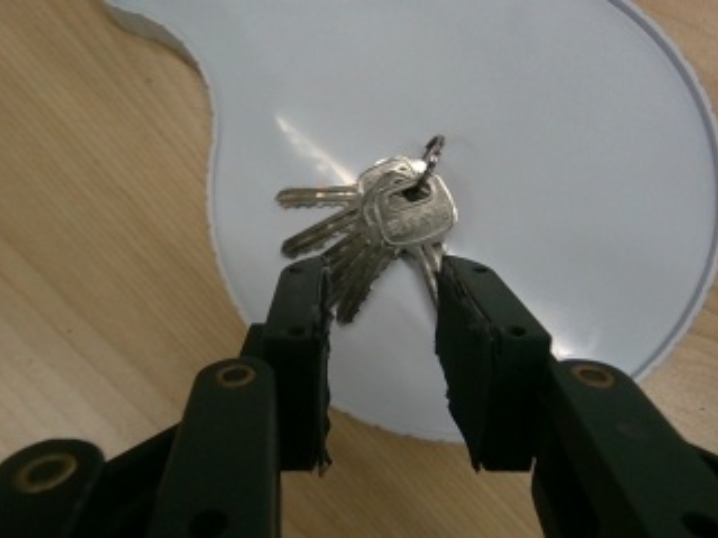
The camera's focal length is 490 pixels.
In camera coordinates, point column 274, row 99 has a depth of 17 centimetres.
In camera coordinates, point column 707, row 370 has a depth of 16 centimetres.
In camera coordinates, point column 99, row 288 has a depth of 18 centimetres.
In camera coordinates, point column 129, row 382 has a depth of 17 centimetres.
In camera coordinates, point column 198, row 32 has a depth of 17 centimetres.
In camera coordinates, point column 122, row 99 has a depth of 19 centimetres.
